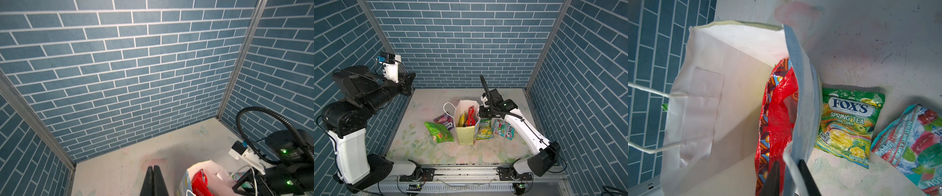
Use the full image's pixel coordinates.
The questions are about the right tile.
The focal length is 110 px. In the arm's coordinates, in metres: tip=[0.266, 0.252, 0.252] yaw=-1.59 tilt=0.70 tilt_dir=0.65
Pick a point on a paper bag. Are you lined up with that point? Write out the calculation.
Paper bag: pixel (712, 102)
Spot straight below the gripper: (825, 128)
Error right in the picture ≈ -0.131 m
Error up in the picture ≈ 0.055 m
Picture right, in the arm's axes = (cos(yaw), sin(yaw)) = (cos(-1.59), sin(-1.59)) = (-0.019, -1.000)
Picture up, in the arm's axes = (-sin(yaw), cos(yaw)) = (1.000, -0.019)
Move = error right × picture right + error up × picture up = -0.131 × (-0.019, -1.000) + 0.055 × (1.000, -0.019) = (0.057, 0.130) m
Target = tip + move = (0.266, 0.252) + (0.057, 0.130) = (0.323, 0.382) m
Length of the move = √(0.057² + 0.130²) = 0.142 m
Lined up (within 0.02 m)? 0.142 ≥ 0.02, so no
